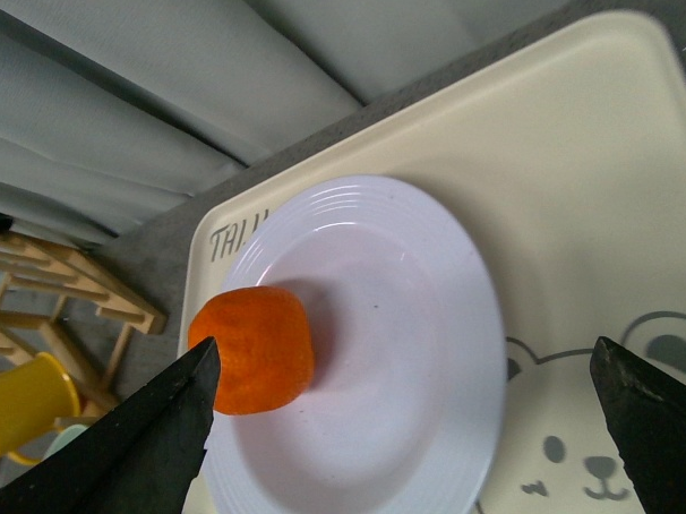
The orange at 258,326 lies roughly 16 cm from the fingertips.
